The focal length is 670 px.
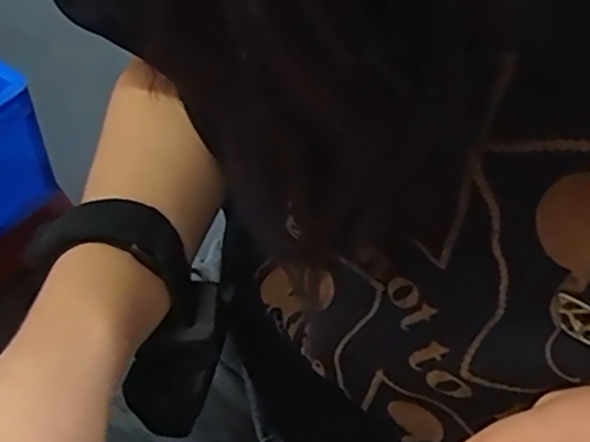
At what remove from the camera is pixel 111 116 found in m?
0.313

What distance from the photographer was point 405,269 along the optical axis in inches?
9.64

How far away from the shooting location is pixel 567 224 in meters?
0.168

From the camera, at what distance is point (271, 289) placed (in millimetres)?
318

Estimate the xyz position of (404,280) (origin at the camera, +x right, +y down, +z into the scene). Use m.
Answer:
(0.039, 0.021, 0.244)

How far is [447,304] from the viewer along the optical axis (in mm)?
224

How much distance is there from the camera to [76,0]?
29.1 cm

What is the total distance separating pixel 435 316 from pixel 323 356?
0.067 m

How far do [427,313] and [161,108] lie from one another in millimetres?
152

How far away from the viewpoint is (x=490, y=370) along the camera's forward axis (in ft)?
0.659

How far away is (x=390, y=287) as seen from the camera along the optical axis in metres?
0.249

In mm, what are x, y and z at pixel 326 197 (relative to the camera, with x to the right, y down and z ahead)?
(14, -10, 302)

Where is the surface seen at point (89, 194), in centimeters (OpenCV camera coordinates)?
(-9.2, -1.2, 29.1)

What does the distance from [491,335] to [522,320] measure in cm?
1.1

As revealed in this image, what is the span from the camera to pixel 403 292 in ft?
0.798
